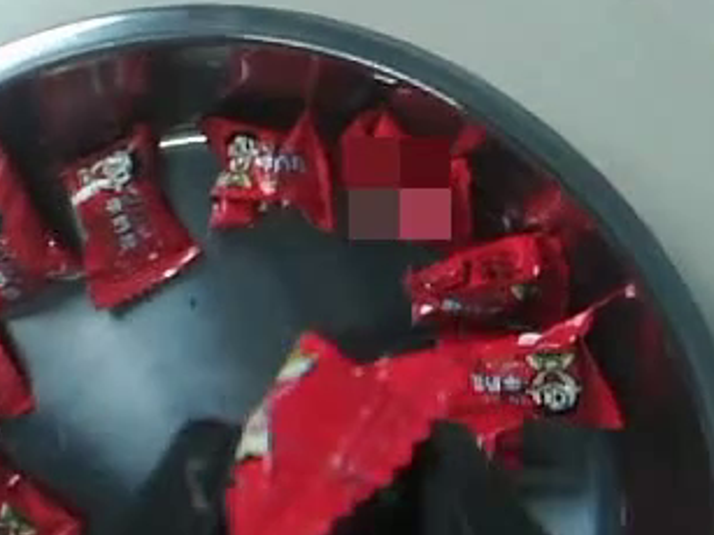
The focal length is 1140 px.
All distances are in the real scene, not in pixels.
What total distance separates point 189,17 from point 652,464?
142 millimetres

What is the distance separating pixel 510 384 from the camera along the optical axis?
0.261 m

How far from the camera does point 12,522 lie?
27.0cm

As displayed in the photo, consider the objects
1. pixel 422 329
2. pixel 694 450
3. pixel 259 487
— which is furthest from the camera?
pixel 422 329

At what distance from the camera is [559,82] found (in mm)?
285

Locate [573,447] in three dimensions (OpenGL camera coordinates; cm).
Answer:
(5.0, -4.2, -27.2)

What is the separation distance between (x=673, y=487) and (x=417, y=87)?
0.337 ft

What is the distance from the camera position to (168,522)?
0.091m

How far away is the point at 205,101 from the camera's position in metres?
0.273

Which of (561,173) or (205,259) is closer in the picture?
(561,173)

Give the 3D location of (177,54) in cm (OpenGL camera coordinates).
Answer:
(-4.0, 4.8, -25.4)

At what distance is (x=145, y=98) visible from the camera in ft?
0.885

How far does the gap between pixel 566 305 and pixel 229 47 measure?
97 millimetres

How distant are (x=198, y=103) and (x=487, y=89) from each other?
0.232 feet

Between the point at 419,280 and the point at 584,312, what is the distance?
3.8 centimetres

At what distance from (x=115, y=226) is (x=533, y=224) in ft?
0.320

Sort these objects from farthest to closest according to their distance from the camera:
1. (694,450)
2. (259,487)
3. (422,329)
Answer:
1. (422,329)
2. (694,450)
3. (259,487)

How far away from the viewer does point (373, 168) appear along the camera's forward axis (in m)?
0.265

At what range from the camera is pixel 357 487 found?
100mm

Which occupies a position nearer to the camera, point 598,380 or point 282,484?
point 282,484

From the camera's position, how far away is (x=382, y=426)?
10.6 cm

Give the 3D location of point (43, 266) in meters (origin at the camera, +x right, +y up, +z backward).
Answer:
(-0.074, 0.000, -0.270)

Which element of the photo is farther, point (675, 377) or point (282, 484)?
point (675, 377)
